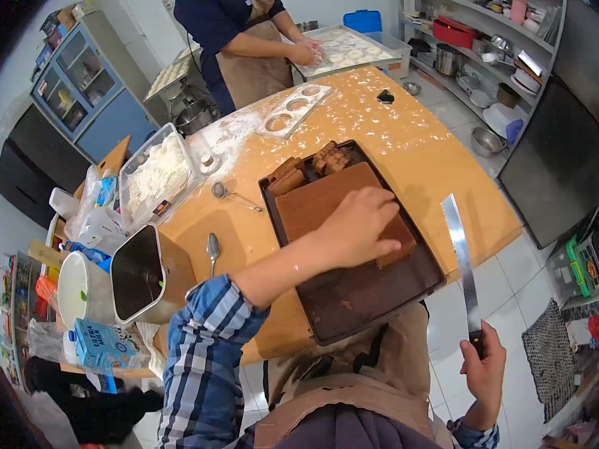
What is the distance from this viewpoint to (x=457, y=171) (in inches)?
16.36

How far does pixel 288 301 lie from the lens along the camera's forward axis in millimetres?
385

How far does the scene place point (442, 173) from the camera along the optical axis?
0.42m

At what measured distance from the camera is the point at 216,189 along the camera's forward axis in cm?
54.1

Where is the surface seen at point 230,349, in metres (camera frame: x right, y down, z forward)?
(-0.093, 0.160, 0.257)

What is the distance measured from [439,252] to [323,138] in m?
0.38

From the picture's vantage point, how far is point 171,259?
399 mm

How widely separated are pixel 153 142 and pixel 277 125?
48.7 cm

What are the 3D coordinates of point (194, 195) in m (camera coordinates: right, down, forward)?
(-0.286, -0.077, 0.575)

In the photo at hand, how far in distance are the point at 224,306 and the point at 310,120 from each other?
52.2 centimetres

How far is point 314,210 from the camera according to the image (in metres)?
0.40

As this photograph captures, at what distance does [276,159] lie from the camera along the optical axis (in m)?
0.56

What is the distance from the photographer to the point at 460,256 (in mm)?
240

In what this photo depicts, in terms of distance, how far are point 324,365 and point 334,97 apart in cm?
71.6

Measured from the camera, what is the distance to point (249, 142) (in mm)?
610

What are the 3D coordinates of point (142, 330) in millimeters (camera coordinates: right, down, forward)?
(-392, 254, 423)
